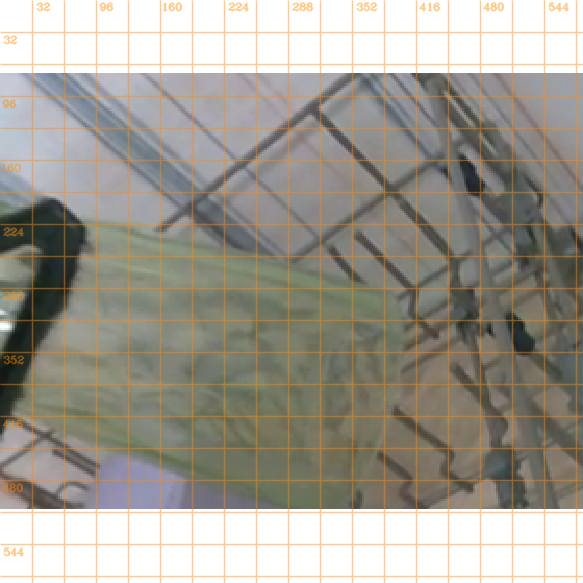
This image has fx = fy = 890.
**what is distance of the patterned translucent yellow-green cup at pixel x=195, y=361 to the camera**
Roughly 26.6 cm.

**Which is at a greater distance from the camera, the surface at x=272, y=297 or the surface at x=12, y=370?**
The surface at x=272, y=297.

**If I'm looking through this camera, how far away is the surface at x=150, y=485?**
Roughly 35.1 cm.

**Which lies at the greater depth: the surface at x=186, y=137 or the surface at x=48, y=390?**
The surface at x=186, y=137.

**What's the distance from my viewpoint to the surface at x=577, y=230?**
Roughly 52.8 cm.

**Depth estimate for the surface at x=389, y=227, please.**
Roughly 55.6 cm.

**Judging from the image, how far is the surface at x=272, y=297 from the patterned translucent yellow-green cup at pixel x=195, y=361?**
Roughly 3.1 cm.

